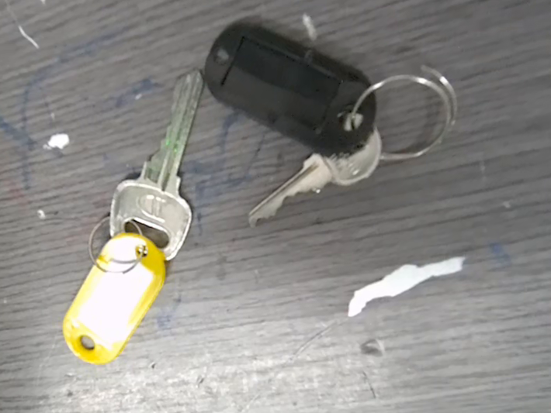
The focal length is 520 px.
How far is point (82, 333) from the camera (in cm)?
17.8
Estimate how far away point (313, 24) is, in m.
0.140
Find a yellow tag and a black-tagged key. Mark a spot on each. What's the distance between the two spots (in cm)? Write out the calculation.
Yellow tag: at (125, 280), depth ≈ 16.7 cm
Black-tagged key: at (296, 89), depth ≈ 14.0 cm
Difference across the image ≈ 6.9 cm
Depth difference = 16.7 - 14.0 = 2.7 cm
Straight-line distance = √(difference across the image² + depth difference²) = √(6.9² + 2.7²) = 7.4 cm
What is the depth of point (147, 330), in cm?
17.7
